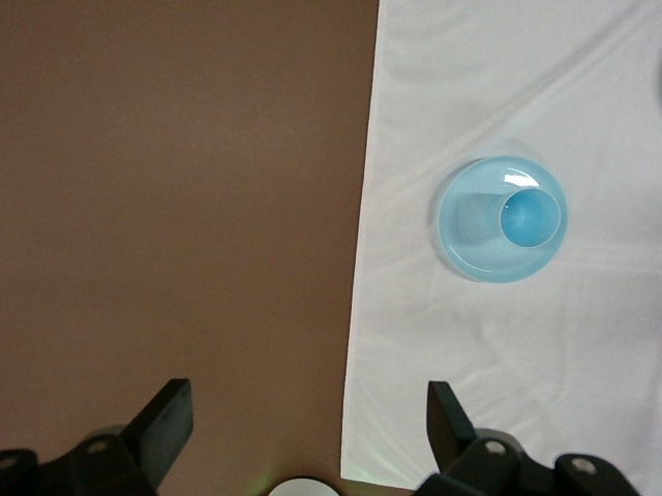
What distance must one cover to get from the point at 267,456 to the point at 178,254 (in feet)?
1.217

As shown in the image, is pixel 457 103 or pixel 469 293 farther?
pixel 469 293

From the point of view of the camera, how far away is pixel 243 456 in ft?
2.234

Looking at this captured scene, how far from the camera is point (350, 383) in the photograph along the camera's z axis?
0.647 m

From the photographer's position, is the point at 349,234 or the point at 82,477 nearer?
the point at 82,477

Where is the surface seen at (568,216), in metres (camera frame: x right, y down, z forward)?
(0.343, -0.053, 0.584)

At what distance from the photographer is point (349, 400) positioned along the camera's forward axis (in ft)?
2.140

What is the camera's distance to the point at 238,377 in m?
0.657

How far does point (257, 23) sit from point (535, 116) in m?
0.416

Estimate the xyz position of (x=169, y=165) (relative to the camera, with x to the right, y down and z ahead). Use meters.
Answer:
(-0.251, -0.132, 0.607)

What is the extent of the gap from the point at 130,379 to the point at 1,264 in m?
0.281

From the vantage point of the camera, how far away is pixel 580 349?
2.018ft

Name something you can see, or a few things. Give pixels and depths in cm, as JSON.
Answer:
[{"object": "cup", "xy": [530, 217], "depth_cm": 55.2}, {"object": "plate", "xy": [465, 230], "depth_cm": 59.1}, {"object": "bare brown table", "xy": [311, 414], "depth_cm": 66.0}]

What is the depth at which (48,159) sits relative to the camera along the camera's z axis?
61.6 cm

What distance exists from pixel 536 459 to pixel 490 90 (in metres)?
0.584

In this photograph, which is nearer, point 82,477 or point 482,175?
point 82,477

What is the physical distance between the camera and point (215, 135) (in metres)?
0.595

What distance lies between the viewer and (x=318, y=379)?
64.9 centimetres
